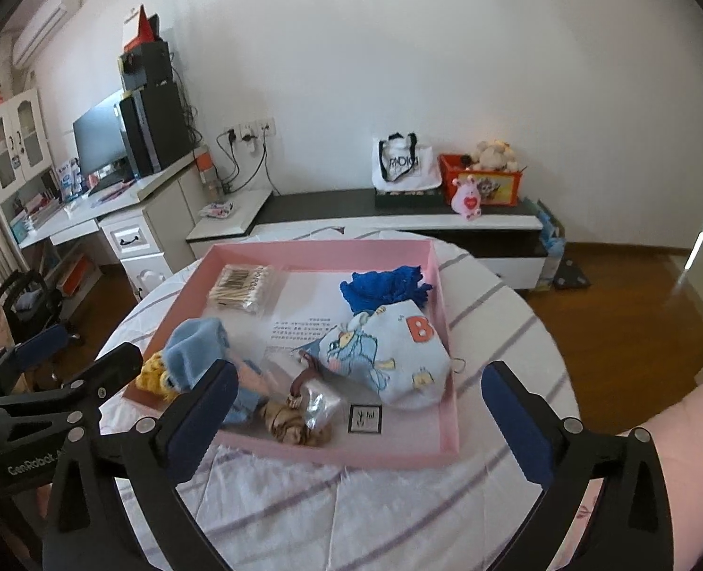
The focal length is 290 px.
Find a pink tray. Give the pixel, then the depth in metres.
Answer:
(343, 453), 0.157 metres

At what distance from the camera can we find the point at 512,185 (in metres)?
1.017

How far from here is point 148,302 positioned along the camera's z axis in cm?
35.4

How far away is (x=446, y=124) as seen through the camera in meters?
1.050

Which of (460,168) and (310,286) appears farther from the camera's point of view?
(460,168)

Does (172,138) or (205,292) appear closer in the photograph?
(205,292)

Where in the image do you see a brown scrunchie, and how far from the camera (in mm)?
(291, 422), 188 mm

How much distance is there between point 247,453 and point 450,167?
1.122 metres

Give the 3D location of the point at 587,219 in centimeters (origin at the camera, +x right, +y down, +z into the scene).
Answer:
(135.6, -37.5, 123.5)

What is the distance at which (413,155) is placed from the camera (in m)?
1.044

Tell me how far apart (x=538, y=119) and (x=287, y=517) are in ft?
4.915

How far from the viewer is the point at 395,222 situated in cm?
102.8

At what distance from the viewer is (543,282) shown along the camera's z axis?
3.832ft

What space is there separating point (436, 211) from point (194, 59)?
4.210 feet

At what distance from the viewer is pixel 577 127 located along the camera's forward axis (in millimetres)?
923

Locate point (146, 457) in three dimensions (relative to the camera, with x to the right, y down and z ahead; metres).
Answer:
(-0.052, 0.044, 0.051)

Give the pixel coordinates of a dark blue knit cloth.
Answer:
(385, 290)

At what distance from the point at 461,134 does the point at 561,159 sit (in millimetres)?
554

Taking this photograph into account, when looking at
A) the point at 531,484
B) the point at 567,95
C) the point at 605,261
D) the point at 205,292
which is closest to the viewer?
the point at 531,484

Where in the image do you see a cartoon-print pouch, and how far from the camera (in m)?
(394, 354), 0.174 m

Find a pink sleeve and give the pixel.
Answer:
[692,430]

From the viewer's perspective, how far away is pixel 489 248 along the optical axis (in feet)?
3.437
